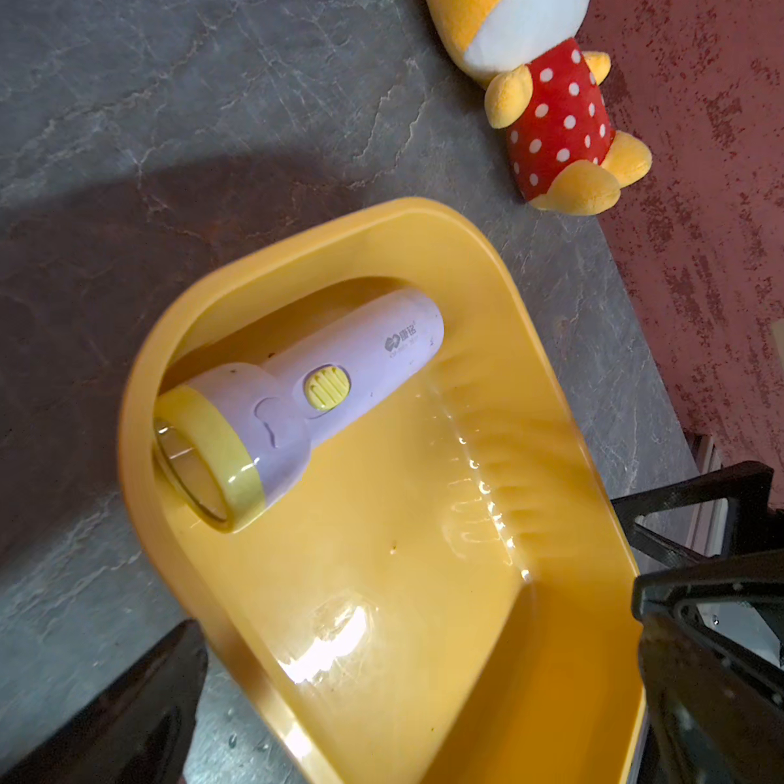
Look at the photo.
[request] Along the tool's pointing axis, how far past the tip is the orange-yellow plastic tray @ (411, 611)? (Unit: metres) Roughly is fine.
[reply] 0.08
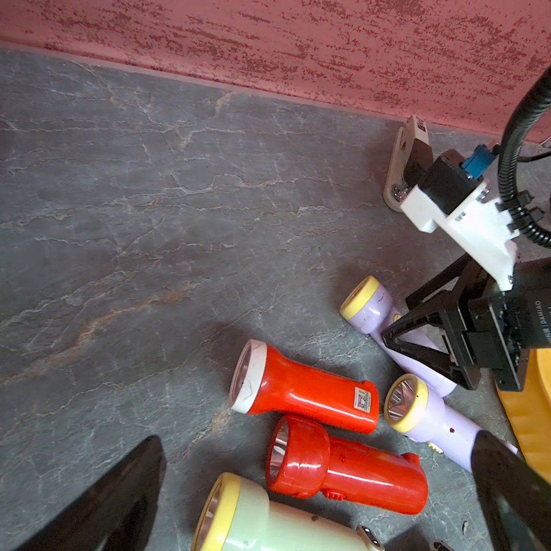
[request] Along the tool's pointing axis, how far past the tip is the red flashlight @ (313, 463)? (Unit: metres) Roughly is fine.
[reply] 0.07
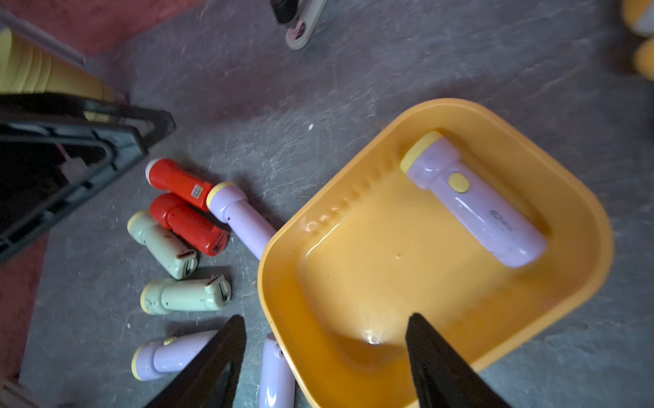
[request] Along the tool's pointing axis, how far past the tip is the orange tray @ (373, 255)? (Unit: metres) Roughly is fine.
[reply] 0.13
